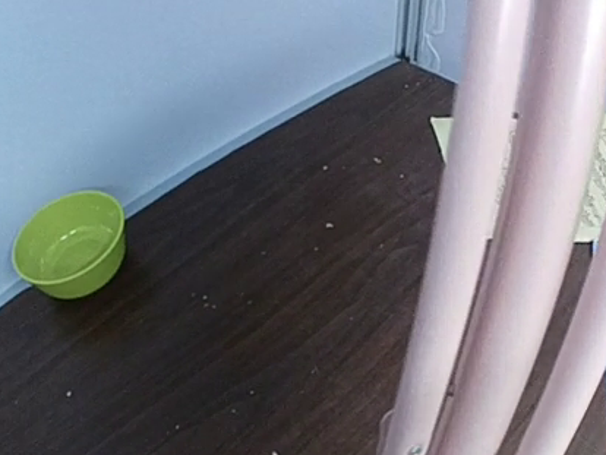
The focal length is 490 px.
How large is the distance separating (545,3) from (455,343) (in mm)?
84

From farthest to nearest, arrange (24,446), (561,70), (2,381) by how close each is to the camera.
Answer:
(2,381)
(24,446)
(561,70)

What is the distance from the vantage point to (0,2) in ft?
1.067

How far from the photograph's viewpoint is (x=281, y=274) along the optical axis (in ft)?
1.421

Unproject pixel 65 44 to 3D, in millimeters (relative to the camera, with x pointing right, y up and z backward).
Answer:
(-210, 168, -387)

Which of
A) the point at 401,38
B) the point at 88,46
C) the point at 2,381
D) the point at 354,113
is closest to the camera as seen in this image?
the point at 2,381

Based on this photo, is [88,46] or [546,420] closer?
[546,420]

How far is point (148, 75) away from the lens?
18.43 inches

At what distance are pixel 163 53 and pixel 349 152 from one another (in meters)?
0.229

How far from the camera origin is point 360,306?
406 mm

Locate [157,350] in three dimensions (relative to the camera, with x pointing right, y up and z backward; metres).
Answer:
(-0.120, -0.099, -0.383)

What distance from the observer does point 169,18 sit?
45.0 centimetres

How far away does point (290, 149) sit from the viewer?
0.556m

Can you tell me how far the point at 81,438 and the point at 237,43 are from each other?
428mm

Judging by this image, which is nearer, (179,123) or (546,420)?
(546,420)

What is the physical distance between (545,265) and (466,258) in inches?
0.78

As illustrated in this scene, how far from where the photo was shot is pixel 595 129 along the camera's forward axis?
0.317 ft

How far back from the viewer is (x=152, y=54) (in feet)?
1.506

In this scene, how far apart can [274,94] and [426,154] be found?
0.203 metres

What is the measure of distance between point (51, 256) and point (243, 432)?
0.259 meters

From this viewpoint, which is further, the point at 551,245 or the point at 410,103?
the point at 410,103

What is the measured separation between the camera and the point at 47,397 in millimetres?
355

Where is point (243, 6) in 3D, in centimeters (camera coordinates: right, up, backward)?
(-6.4, 24.4, -50.4)
